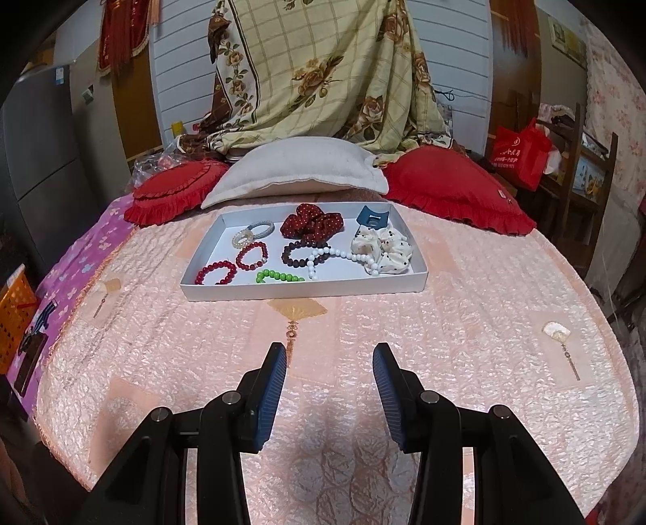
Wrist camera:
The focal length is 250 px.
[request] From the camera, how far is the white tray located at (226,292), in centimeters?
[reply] Approximately 30.8 cm.
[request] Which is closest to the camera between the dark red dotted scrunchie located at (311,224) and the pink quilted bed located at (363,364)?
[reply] The pink quilted bed.
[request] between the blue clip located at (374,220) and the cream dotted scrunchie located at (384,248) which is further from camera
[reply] The blue clip.
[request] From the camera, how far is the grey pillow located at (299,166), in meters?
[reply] Approximately 0.481 m.
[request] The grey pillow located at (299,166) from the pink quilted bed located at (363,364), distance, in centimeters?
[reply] Approximately 41.9 cm.
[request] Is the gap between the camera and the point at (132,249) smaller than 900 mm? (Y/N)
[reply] Y.
